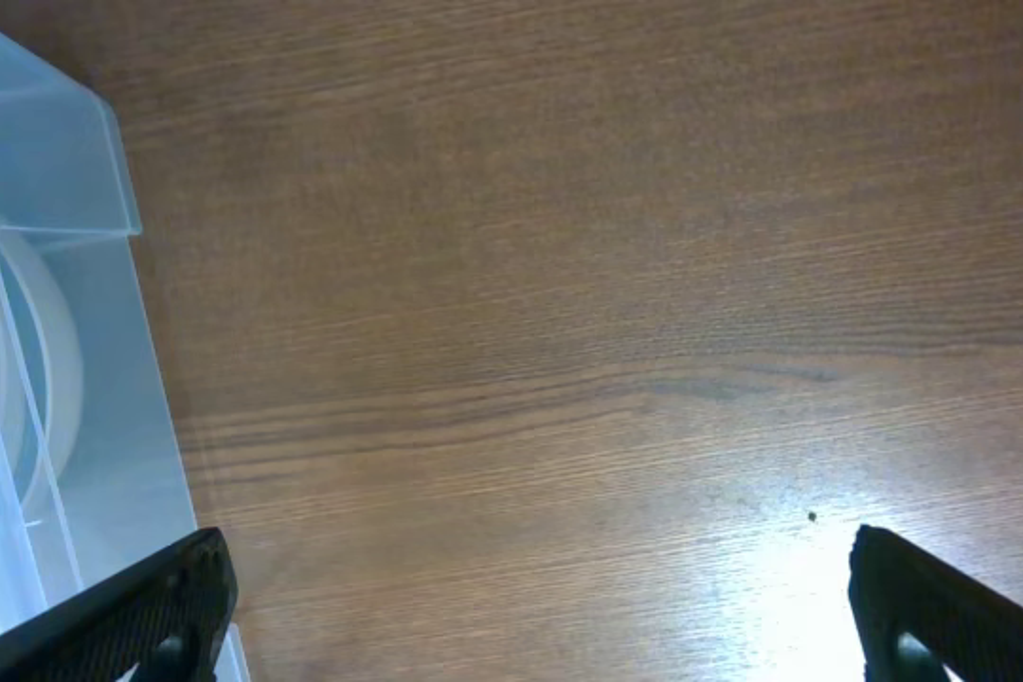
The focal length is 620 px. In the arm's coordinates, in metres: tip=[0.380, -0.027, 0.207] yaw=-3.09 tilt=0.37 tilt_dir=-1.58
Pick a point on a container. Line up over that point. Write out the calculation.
Container: at (35, 466)
Going straight down, the gripper lands at: (521, 383)
Gap right in the image ≈ -0.171 m
Gap up in the image ≈ -0.017 m
Image right, in the arm's axes = (cos(yaw), sin(yaw)) = (cos(-3.09), sin(-3.09)) = (-0.999, -0.052)
Image up, in the arm's axes = (-sin(yaw), cos(yaw)) = (0.052, -0.999)
Move = gap right × image right + gap up × image up = -0.171 × (-0.999, -0.052) + (-0.017) × (0.052, -0.999) = (0.170, 0.026) m
Goal = tip + move = (0.380, -0.027) + (0.170, 0.026) = (0.550, -0.001) m
Length of the move = √(0.170² + 0.026²) = 0.172 m
Already lined up (within 0.02 m)? 0.172 ≥ 0.02, so no
